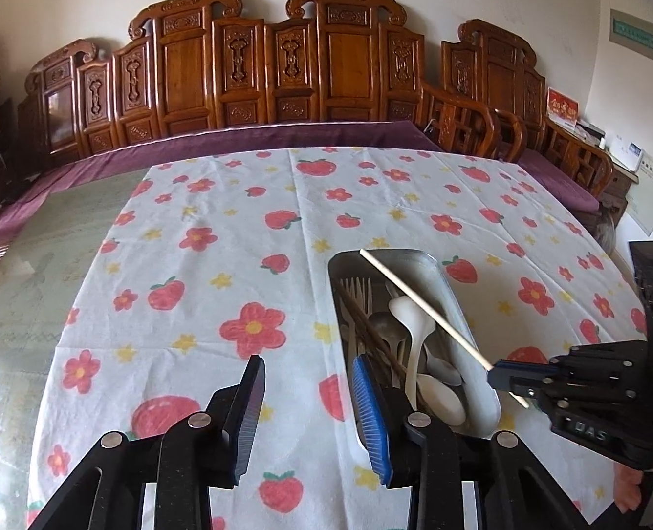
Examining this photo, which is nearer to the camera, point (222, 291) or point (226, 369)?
point (226, 369)

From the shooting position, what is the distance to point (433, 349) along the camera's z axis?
0.294 metres

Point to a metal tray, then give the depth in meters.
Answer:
(428,262), 0.321 meters

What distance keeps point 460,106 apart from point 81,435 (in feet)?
4.106

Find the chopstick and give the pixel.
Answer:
[419, 302]

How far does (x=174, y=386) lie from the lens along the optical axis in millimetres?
247

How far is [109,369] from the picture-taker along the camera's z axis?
9.76 inches

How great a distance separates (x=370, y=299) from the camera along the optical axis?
32.4 centimetres

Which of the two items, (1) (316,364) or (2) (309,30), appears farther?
(2) (309,30)

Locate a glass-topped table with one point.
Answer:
(42,288)

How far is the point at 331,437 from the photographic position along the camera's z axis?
225 mm

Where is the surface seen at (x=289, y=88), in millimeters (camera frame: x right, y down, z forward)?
(-145, -755, 1117)

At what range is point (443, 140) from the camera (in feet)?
3.479

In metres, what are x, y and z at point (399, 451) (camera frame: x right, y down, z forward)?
(0.021, 0.052, 0.071)

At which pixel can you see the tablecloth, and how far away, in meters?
[262, 230], 0.427 meters

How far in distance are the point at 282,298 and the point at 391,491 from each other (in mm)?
232

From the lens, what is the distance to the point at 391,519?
17.1 centimetres

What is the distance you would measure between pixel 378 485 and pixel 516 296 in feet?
1.008

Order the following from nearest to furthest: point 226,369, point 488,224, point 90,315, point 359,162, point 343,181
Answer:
point 226,369, point 90,315, point 488,224, point 343,181, point 359,162

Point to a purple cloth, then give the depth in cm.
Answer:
(262, 137), 102.6 cm

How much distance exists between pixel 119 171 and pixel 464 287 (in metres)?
1.119

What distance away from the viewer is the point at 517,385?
6.37 inches
